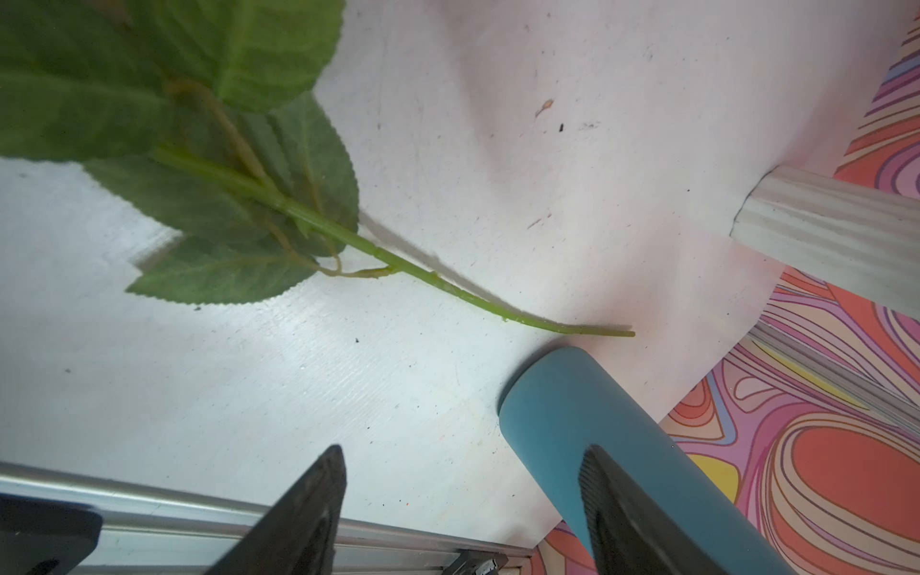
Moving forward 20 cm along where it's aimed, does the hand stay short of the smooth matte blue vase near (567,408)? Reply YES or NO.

NO

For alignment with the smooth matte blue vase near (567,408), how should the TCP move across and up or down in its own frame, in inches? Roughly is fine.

Move the gripper 3 in to the right and 3 in down.

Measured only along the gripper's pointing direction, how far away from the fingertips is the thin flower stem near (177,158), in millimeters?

About 24 mm.

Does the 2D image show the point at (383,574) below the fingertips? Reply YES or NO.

YES.

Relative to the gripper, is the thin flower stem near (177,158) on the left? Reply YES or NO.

YES

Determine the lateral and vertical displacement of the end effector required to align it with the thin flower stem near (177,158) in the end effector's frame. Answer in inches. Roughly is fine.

To center the thin flower stem near (177,158) on the tool axis, the gripper moves 3 in to the left and 3 in up.

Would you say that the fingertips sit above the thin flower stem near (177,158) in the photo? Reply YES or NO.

NO.

